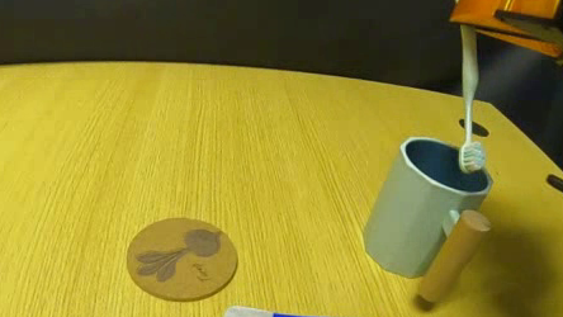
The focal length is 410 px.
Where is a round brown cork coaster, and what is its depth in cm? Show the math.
Location: (181, 254)
Edge pixels: (126, 259), (236, 259)
Apparent size = 236 - 126 = 110 px
Actual size ≈ 7.9 cm
Depth = focal length · actual size / apparent size = 410 · 7.9 / 110 = 29.4 cm
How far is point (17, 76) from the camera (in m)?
0.461
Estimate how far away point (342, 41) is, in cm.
59.3
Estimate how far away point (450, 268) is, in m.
0.243
